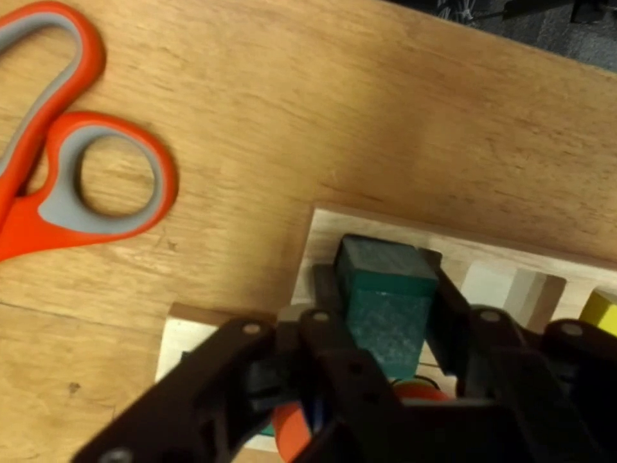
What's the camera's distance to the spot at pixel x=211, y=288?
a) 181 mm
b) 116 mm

a

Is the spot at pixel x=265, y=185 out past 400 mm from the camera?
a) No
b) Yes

a

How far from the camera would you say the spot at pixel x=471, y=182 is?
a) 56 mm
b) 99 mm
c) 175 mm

c

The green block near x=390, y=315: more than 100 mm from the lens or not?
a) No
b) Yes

b

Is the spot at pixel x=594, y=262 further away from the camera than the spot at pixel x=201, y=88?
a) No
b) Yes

b

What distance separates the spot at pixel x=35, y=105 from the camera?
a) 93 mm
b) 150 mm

b

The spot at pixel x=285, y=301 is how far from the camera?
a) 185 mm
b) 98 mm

a

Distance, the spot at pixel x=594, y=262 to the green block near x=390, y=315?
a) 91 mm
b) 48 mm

a

